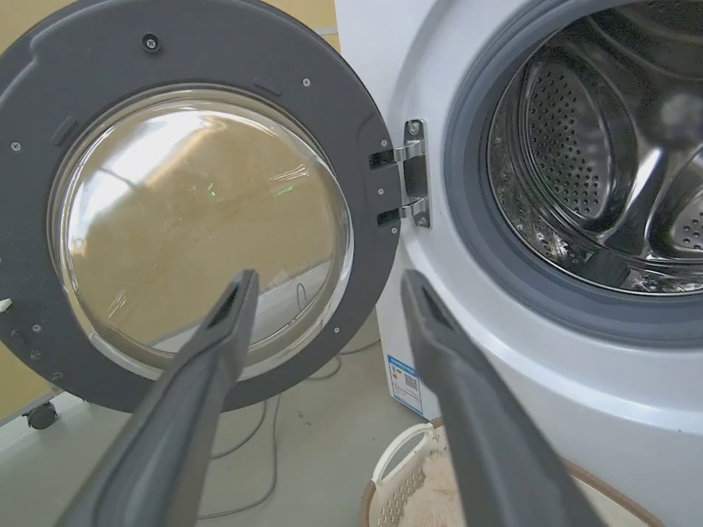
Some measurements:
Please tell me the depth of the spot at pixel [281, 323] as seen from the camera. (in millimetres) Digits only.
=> 409
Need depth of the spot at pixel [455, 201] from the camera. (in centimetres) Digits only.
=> 45.8
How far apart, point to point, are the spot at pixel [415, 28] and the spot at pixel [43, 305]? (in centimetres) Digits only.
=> 48.2
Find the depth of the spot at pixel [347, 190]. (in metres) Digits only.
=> 0.421
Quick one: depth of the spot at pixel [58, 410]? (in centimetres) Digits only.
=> 84.4
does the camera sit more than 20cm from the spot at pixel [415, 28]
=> Yes.
